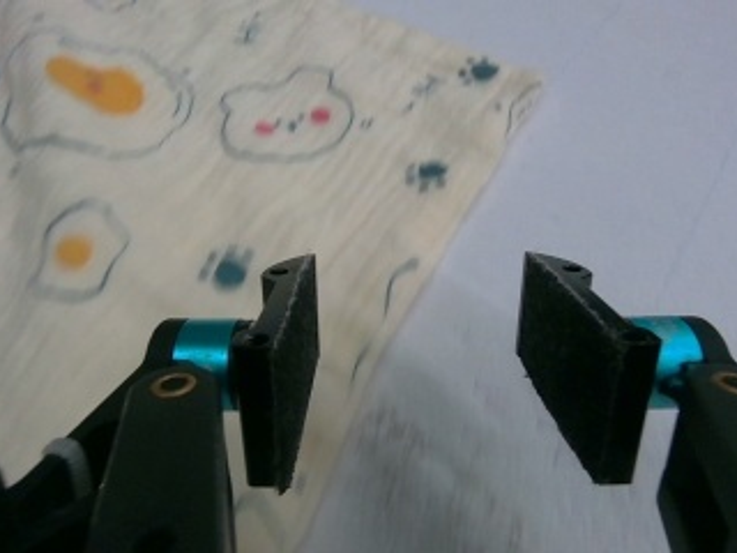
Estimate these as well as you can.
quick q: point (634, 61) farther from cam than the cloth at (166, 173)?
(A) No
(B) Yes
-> B
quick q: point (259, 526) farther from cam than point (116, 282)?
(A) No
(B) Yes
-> A
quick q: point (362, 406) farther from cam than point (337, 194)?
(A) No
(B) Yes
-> A
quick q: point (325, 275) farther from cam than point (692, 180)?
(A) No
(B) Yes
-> A
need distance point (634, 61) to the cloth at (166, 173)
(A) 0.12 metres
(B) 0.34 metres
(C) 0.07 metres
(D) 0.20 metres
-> D
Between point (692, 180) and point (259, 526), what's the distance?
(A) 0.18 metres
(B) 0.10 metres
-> A
